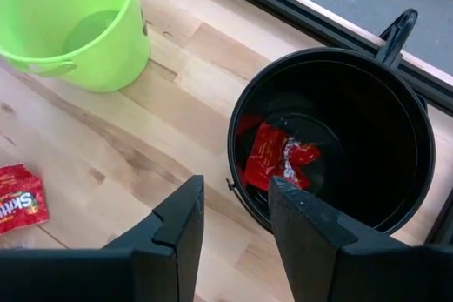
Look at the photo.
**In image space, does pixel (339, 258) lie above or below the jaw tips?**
below

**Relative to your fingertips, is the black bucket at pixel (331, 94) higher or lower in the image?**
higher

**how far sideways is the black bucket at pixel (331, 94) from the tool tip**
10 centimeters right

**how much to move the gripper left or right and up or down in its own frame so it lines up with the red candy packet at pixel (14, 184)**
24 centimeters left, then 10 centimeters down

